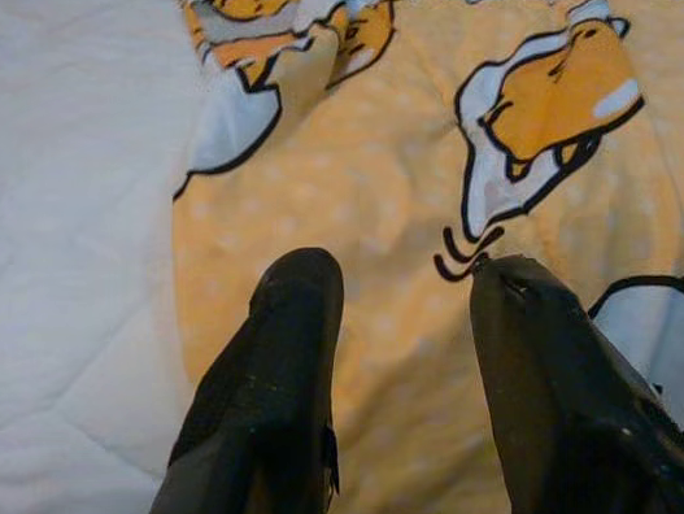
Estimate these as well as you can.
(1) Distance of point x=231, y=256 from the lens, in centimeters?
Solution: About 29.8 centimeters
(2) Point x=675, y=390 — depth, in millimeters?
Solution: About 328 millimeters
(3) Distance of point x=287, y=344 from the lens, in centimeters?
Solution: About 7.0 centimeters
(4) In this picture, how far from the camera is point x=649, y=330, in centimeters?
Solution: About 31.4 centimeters
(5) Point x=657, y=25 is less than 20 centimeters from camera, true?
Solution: No
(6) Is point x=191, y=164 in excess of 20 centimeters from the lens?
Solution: Yes
